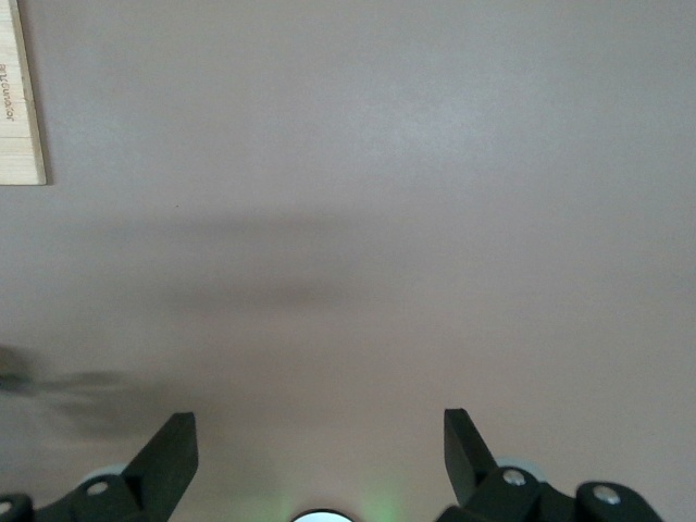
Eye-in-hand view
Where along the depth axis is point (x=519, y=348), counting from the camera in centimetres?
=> It's about 63.4 cm away.
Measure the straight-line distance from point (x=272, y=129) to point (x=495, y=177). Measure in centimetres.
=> Roughly 31.2 cm in a straight line.
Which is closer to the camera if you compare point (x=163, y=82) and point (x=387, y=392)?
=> Point (x=163, y=82).
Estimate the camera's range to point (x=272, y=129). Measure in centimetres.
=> Maybe 56.9 cm.
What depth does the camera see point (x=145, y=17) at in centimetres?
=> 54.1 cm or so.
